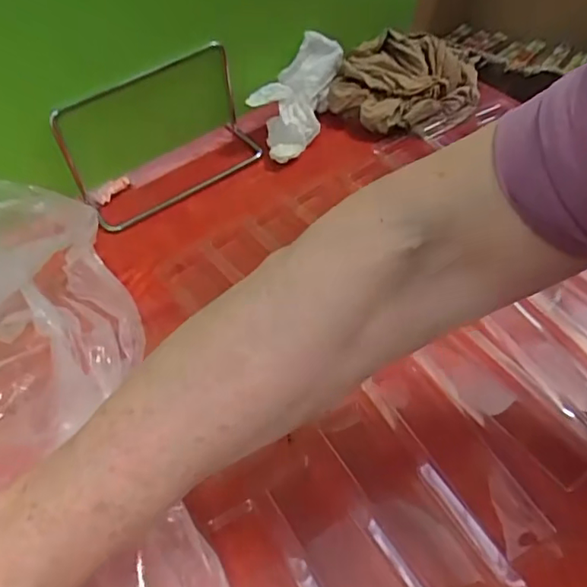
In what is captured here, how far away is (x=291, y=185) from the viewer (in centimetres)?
46.5

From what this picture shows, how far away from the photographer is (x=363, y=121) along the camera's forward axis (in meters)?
0.50

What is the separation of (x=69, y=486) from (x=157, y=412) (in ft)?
0.14

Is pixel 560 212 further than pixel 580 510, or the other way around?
pixel 580 510

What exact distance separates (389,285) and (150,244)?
0.26 metres

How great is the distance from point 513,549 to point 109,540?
0.20m

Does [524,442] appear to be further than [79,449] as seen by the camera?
Yes

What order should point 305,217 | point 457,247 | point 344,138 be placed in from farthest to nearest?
1. point 344,138
2. point 305,217
3. point 457,247

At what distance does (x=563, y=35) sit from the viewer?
3.491 feet

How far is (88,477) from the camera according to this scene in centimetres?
22.3

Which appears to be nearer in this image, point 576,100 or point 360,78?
point 576,100

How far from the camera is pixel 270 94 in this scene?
48.9 cm

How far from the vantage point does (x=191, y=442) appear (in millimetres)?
227

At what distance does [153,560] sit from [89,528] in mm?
70

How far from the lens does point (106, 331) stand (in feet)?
1.24

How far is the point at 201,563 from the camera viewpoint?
28.1 centimetres

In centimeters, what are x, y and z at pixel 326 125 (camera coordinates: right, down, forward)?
(2.9, -14.7, 50.7)

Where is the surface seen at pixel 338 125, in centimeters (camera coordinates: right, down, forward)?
(4.0, -14.7, 51.0)

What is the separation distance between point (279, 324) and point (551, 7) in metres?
1.07

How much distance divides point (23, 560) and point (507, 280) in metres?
0.21

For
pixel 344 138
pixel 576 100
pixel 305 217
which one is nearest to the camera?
pixel 576 100

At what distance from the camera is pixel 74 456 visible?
0.757 ft

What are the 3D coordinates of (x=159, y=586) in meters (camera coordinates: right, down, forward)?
(-0.063, 0.137, 0.271)
